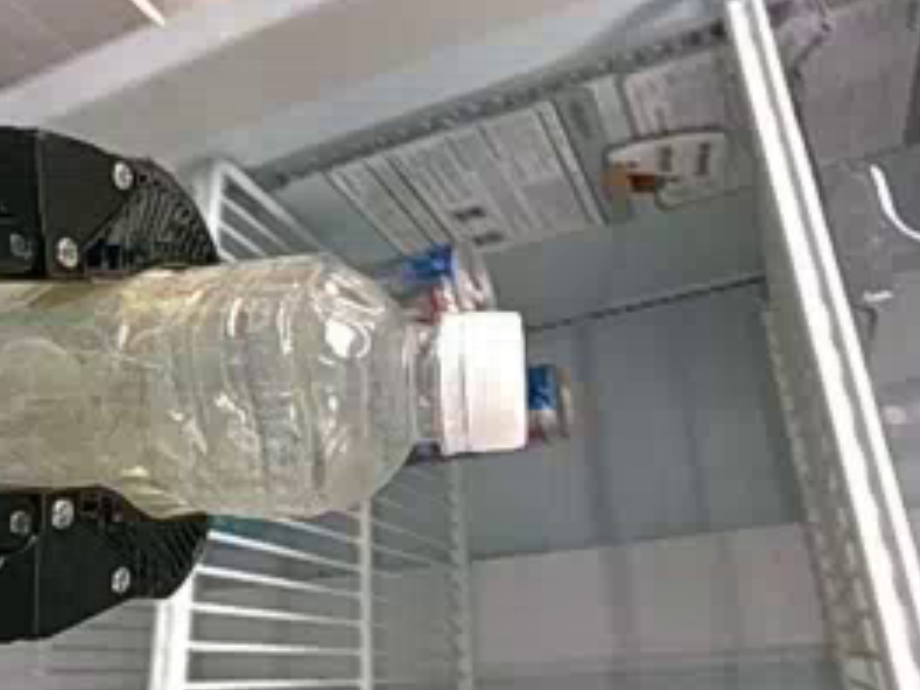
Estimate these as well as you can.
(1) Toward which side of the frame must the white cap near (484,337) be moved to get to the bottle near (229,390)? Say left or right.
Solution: left
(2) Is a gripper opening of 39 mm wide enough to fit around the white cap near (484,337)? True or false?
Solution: true
